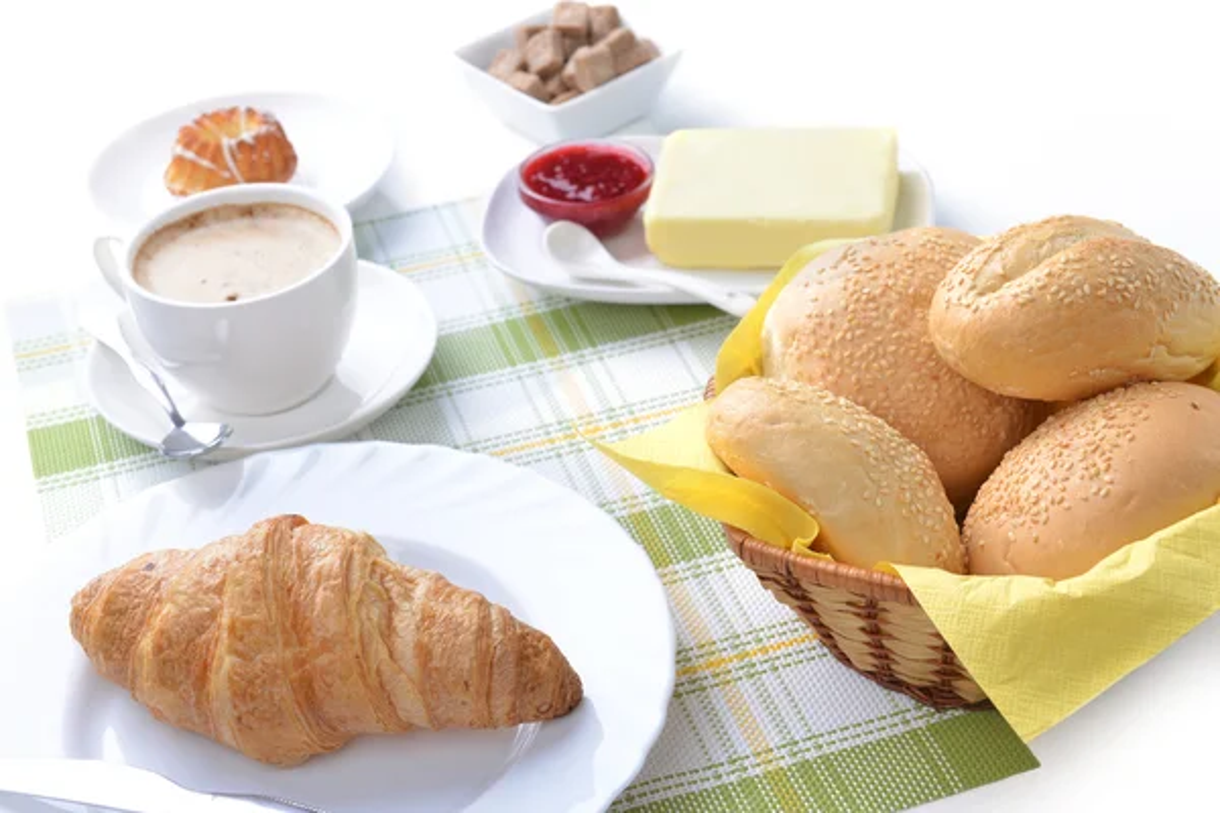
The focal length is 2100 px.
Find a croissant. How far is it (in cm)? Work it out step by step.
Pixel: (312, 643)
Edge pixels: (72, 618), (576, 675)
Size in pixels = √((576 − 72)² + (675 − 618)²) = 507 px
Real size ≈ 15.4 cm
Depth = focal length × real size / size in pixels = 2100 × 15.4 / 507 = 63.8 cm
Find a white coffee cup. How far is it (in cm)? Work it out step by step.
Pixel: (247, 328)
Edge pixels: (106, 281), (350, 330)
Size in pixels = √((350 − 106)² + (330 − 281)²) = 249 px
Real size ≈ 9.3 cm
Depth = focal length × real size / size in pixels = 2100 × 9.3 / 249 = 78.4 cm
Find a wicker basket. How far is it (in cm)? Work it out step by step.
Pixel: (865, 620)
Edge pixels: (706, 393), (983, 702)
Size in pixels = √((983 − 706)² + (702 − 393)²) = 415 px
Real size ≈ 12.3 cm
Depth = focal length × real size / size in pixels = 2100 × 12.3 / 415 = 62.2 cm
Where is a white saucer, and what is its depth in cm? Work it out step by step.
Pixel: (633, 251)
Edge pixels: (486, 255), (934, 218)
Size in pixels = √((934 − 486)² + (255 − 218)²) = 450 px
Real size ≈ 19.2 cm
Depth = focal length × real size / size in pixels = 2100 × 19.2 / 450 = 89.6 cm
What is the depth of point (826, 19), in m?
1.156
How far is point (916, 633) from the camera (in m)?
0.613
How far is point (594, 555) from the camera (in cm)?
69.3
